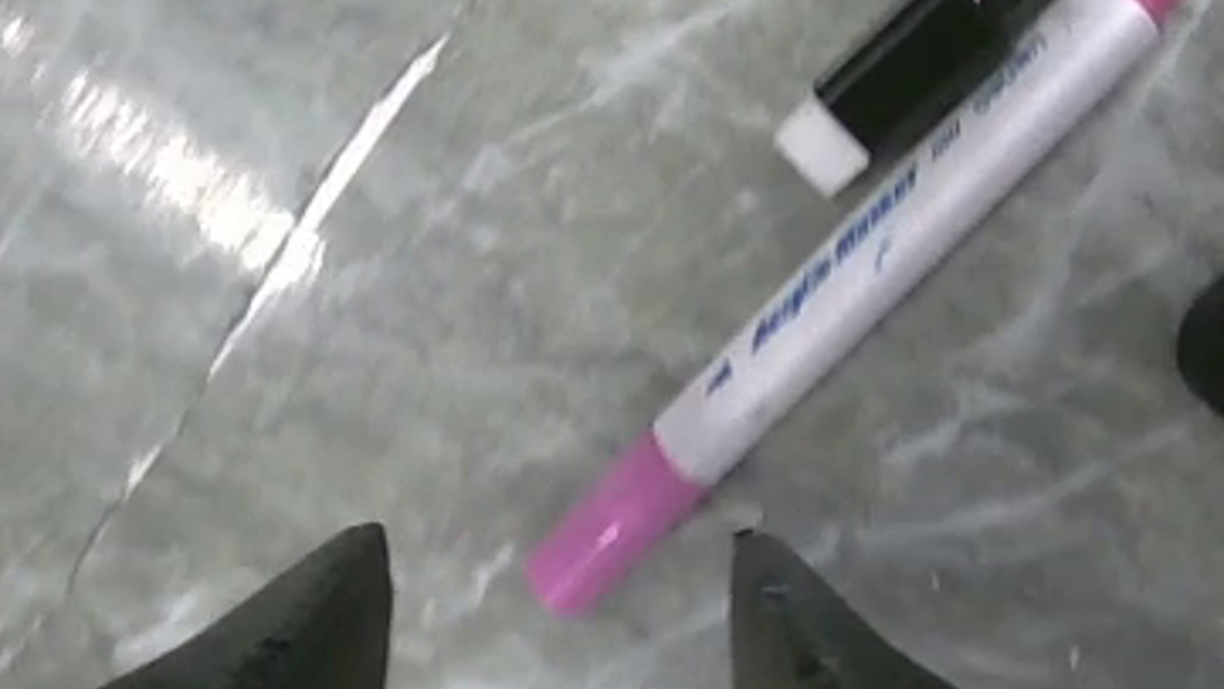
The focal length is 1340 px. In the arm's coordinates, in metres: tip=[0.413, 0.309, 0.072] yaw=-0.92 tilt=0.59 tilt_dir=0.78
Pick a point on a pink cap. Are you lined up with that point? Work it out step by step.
Pink cap: at (639, 504)
Where the gripper would land: (602, 417)
Error right in the picture ≈ 0.007 m
Error up in the picture ≈ -0.010 m
Picture right, in the arm's axes = (cos(yaw), sin(yaw)) = (cos(-0.92), sin(-0.92)) = (0.606, -0.796)
Picture up, in the arm's axes = (-sin(yaw), cos(yaw)) = (0.796, 0.606)
Move = error right × picture right + error up × picture up = 0.007 × (0.606, -0.796) + (-0.010) × (0.796, 0.606) = (-0.004, -0.012) m
Goal = tip + move = (0.413, 0.309) + (-0.004, -0.012) = (0.409, 0.297) m
Length of the move = √((-0.004)² + (-0.012)²) = 0.013 m
Lined up (within 0.02 m)? 0.013 < 0.02, so yes
